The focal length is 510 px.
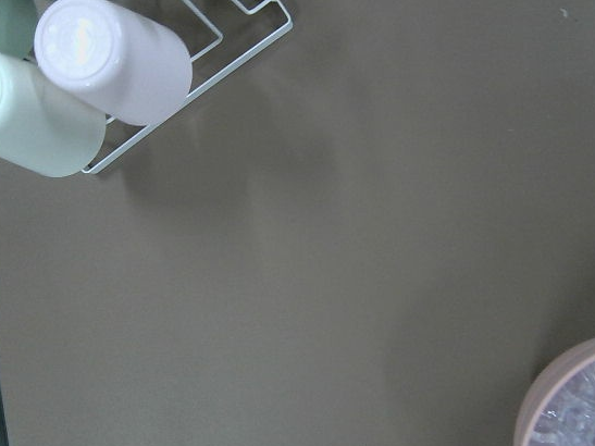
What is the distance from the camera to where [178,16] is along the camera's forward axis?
44.1 centimetres

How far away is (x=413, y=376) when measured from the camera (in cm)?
43.6

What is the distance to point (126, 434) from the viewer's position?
473 millimetres

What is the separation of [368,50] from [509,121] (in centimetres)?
13.2

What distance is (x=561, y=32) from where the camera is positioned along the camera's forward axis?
403 mm

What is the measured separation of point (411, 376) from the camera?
17.17 inches

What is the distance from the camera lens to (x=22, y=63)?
317mm

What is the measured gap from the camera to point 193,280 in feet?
1.498

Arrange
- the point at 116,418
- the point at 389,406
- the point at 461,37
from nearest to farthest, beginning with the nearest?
the point at 461,37 → the point at 389,406 → the point at 116,418

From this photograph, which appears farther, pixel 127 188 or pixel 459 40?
pixel 127 188

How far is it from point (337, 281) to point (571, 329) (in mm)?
199

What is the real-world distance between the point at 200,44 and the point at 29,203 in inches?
8.46

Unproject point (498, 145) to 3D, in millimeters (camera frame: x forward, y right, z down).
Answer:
(415, 168, -65)

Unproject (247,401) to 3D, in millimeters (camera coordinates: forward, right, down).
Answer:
(457, -44, 159)

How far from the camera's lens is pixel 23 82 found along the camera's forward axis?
30.8 cm

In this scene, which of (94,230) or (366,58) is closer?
(366,58)

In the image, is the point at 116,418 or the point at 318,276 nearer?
the point at 318,276

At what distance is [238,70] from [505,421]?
1.242ft

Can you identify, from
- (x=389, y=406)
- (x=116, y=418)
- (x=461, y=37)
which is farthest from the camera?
(x=116, y=418)

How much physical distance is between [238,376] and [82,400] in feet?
0.492

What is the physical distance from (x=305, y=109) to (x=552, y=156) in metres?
0.210

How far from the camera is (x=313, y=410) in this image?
0.449m

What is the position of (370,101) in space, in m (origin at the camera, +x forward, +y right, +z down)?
(0.427, 0.062, -0.103)
